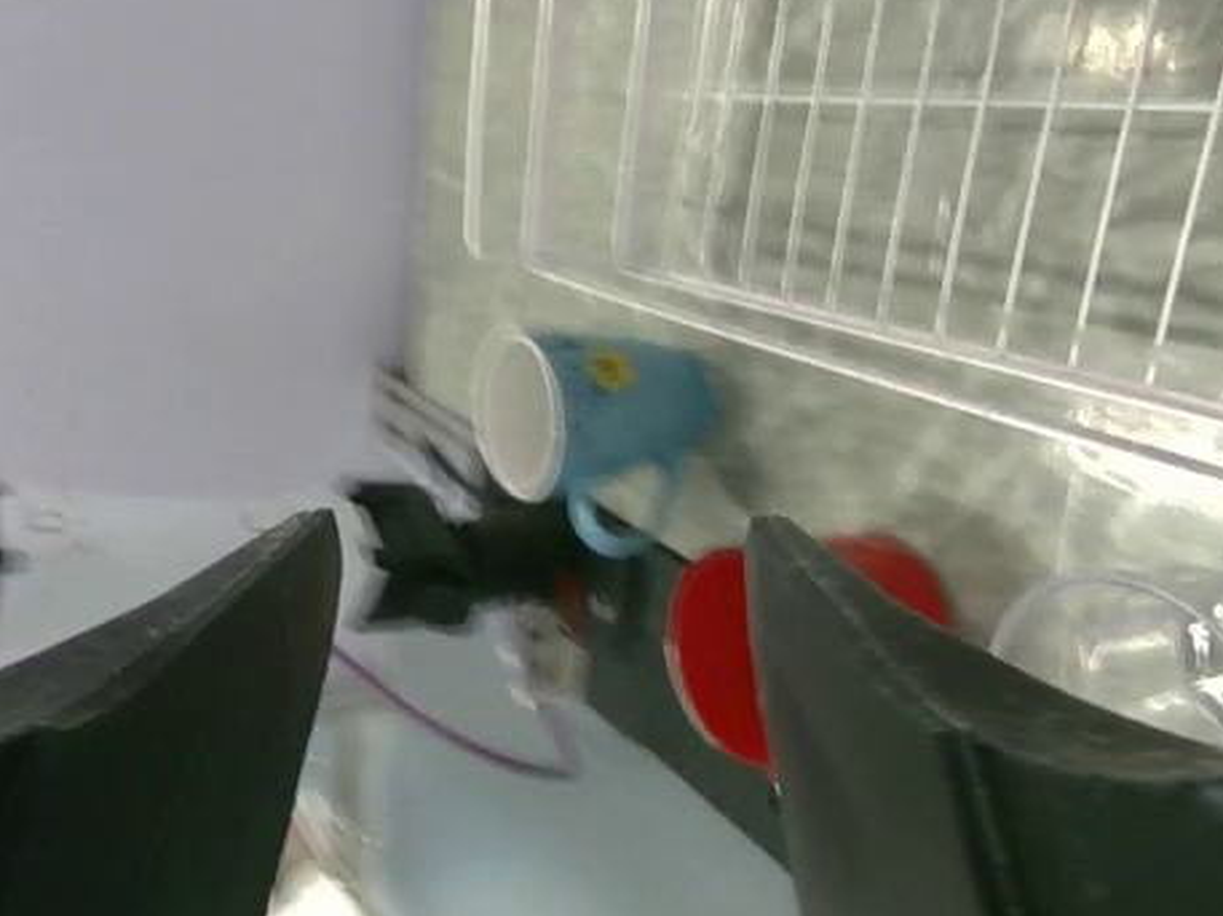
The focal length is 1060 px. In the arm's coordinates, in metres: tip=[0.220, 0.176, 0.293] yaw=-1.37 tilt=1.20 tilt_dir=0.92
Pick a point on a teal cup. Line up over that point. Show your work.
Teal cup: pixel (595, 411)
Going straight down, the gripper lands: right of the picture
Error right in the picture ≈ -0.297 m
Error up in the picture ≈ -0.018 m
Picture right, in the arm's axes = (cos(yaw), sin(yaw)) = (cos(-1.37), sin(-1.37)) = (0.199, -0.980)
Picture up, in the arm's axes = (-sin(yaw), cos(yaw)) = (0.980, 0.199)
Move = error right · picture right + error up · picture up = -0.297 · (0.199, -0.980) + (-0.018) · (0.980, 0.199) = (-0.077, 0.287) m
New position = tip + move = (0.220, 0.176) + (-0.077, 0.287) = (0.143, 0.463) m
Distance to move = √((-0.077)² + 0.287²) = 0.297 m
Lined up already (within 0.02 m)? 0.297 ≥ 0.02, so no
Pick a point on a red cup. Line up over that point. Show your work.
Red cup: pixel (715, 657)
Going straight down, the gripper lands: right of the picture
Error right in the picture ≈ -0.228 m
Error up in the picture ≈ -0.122 m
Picture right, in the arm's axes = (cos(yaw), sin(yaw)) = (cos(-1.37), sin(-1.37)) = (0.199, -0.980)
Picture up, in the arm's axes = (-sin(yaw), cos(yaw)) = (0.980, 0.199)
Move = error right · picture right + error up · picture up = -0.228 · (0.199, -0.980) + (-0.122) · (0.980, 0.199) = (-0.165, 0.199) m
New position = tip + move = (0.220, 0.176) + (-0.165, 0.199) = (0.055, 0.375) m
Distance to move = √((-0.165)² + 0.199²) = 0.259 m
Lined up already (within 0.02 m)? 0.259 ≥ 0.02, so no
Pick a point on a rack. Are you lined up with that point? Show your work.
Rack: pixel (903, 116)
Going straight down, the gripper lands: right of the picture
Error right in the picture ≈ -0.189 m
Error up in the picture ≈ 0.111 m
Picture right, in the arm's axes = (cos(yaw), sin(yaw)) = (cos(-1.37), sin(-1.37)) = (0.199, -0.980)
Picture up, in the arm's axes = (-sin(yaw), cos(yaw)) = (0.980, 0.199)
Move = error right · picture right + error up · picture up = -0.189 · (0.199, -0.980) + 0.111 · (0.980, 0.199) = (0.071, 0.207) m
New position = tip + move = (0.220, 0.176) + (0.071, 0.207) = (0.291, 0.383) m
Distance to move = √(0.071² + 0.207²) = 0.219 m
Lined up (within 0.02 m)? 0.219 ≥ 0.02, so no
